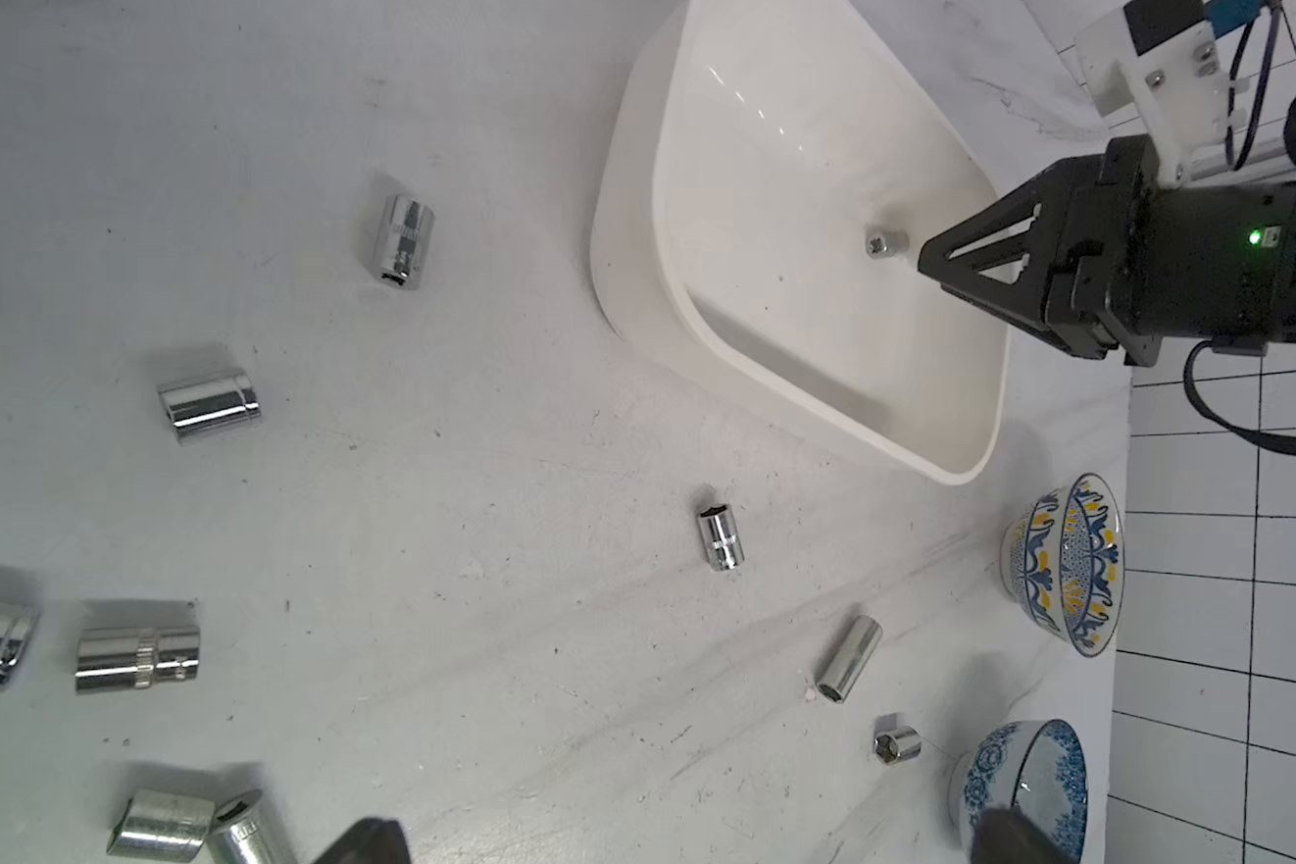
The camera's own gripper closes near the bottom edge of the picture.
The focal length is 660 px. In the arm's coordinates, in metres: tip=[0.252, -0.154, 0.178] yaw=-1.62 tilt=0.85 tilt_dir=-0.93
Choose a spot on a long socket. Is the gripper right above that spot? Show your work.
Long socket: pixel (253, 853)
Where the gripper would land: (338, 636)
Gap right in the picture ≈ -0.025 m
Gap up in the picture ≈ -0.053 m
Picture right, in the arm's axes = (cos(yaw), sin(yaw)) = (cos(-1.62), sin(-1.62)) = (-0.049, -0.999)
Picture up, in the arm's axes = (-sin(yaw), cos(yaw)) = (0.999, -0.049)
Move = gap right × picture right + gap up × picture up = -0.025 × (-0.049, -0.999) + (-0.053) × (0.999, -0.049) = (-0.052, 0.028) m
New position = tip + move = (0.252, -0.154) + (-0.052, 0.028) = (0.200, -0.126) m
Length of the move = √((-0.052)² + 0.028²) = 0.059 m
Lined up (within 0.02 m)? 0.059 ≥ 0.02, so no
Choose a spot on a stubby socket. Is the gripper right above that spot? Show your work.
Stubby socket: pixel (162, 824)
Where the gripper would land: (338, 636)
Gap right in the picture ≈ -0.047 m
Gap up in the picture ≈ -0.039 m
Picture right, in the arm's axes = (cos(yaw), sin(yaw)) = (cos(-1.62), sin(-1.62)) = (-0.049, -0.999)
Picture up, in the arm's axes = (-sin(yaw), cos(yaw)) = (0.999, -0.049)
Move = gap right × picture right + gap up × picture up = -0.047 × (-0.049, -0.999) + (-0.039) × (0.999, -0.049) = (-0.037, 0.049) m
New position = tip + move = (0.252, -0.154) + (-0.037, 0.049) = (0.215, -0.105) m
Length of the move = √((-0.037)² + 0.049²) = 0.061 m
Lined up (within 0.02 m)? 0.061 ≥ 0.02, so no
